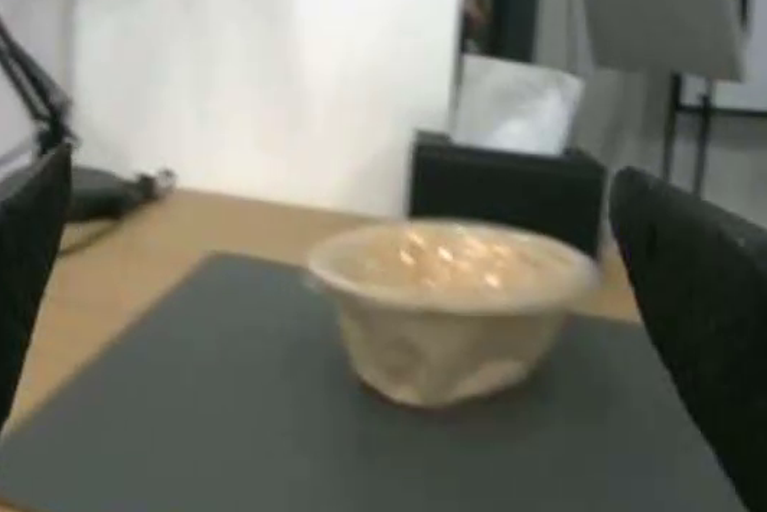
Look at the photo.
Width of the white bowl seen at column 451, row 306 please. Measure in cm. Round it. About 12 centimeters
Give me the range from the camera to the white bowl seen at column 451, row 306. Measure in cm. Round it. About 41 centimeters
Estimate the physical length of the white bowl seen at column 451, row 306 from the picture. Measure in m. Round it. About 0.18 meters
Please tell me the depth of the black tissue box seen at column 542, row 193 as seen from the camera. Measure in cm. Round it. About 71 centimeters
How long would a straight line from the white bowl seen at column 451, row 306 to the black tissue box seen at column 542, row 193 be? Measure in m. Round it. About 0.35 meters
